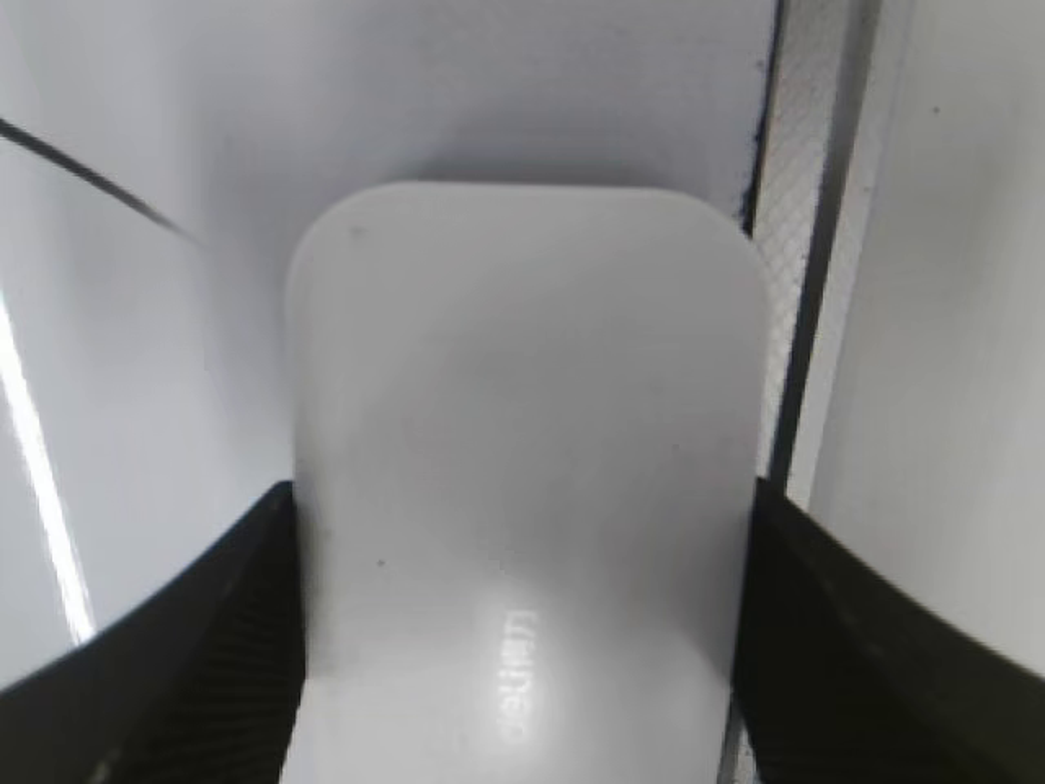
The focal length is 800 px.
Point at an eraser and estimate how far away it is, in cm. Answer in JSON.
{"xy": [523, 360], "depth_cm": 9.9}
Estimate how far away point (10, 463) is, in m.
0.151
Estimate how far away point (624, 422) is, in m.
0.101
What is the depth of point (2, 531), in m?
0.156
